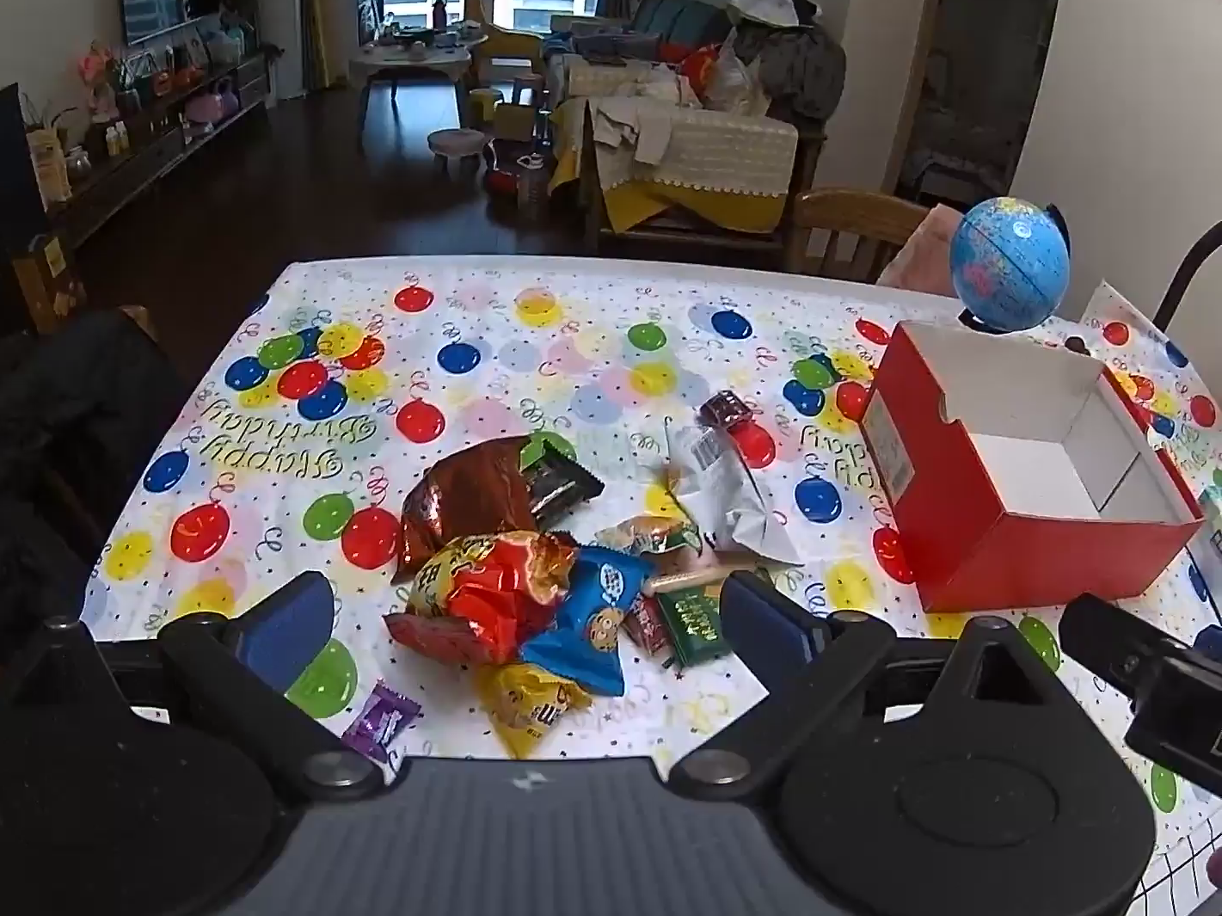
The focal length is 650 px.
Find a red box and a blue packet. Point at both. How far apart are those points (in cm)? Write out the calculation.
Red box: pixel (1028, 489), depth ≈ 46.9 cm
Blue packet: pixel (574, 648), depth ≈ 32.8 cm
Offset in the image plane ≈ 44.8 cm
Depth offset = 46.9 - 32.8 = 14.1 cm
Distance = √(offset in the image plane² + depth offset²) = √(44.8² + 14.1²) = 47.0 cm
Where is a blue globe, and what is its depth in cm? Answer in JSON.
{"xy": [1009, 256], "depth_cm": 47.1}
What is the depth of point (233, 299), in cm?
200.4
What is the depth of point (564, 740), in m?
0.322
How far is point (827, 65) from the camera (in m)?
1.759
